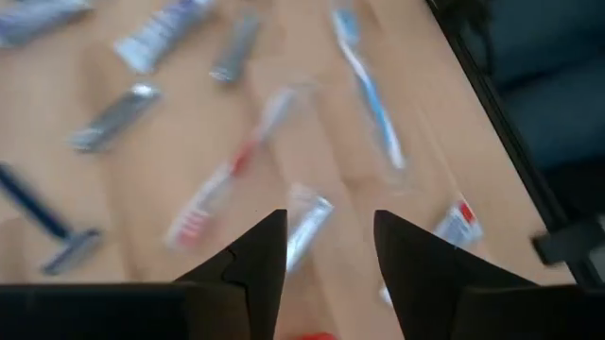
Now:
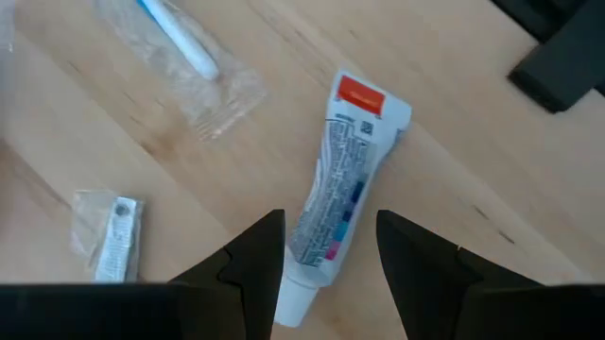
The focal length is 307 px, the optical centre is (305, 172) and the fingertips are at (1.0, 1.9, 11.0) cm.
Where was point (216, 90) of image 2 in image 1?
[400, 175]
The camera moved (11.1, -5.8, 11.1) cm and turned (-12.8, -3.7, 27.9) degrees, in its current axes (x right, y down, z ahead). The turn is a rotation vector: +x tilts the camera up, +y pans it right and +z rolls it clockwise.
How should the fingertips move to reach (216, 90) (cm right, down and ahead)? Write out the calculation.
Same point in image 1: (400, 175)
Lens distortion: small
Corrected for the turn = (400, 175) rotated by (12.8, 3.7, -27.9) degrees = (398, 54)
Parallax in x = 398 - 216 = 182 px
Pixels from centre = 398 - 305 = 93 px
Depth = (focal length · move right - pixels from centre · move ahead) / parallax = (307 · 11.1 - 93 · 11.1) / 182 = (3407.7 - 1032.3) / 182 = 2375.4 / 182 = 13.1 cm
Right of the camera = (x - centre x) · depth / focal length = (216 - 305) · 13.1 / 307 = -3.8 cm
Down from the camera = (y - centre y) · depth / focal length = (90 - 172) · 13.1 / 307 = -3.5 cm
Offset = (right, down, depth) - fingertips = (-3.8, -3.5, 13.1) - (1.0, 1.9, 11.0) = (-4.8, -5.4, 2.1) cm
Would closing now pinch that exact spot? no
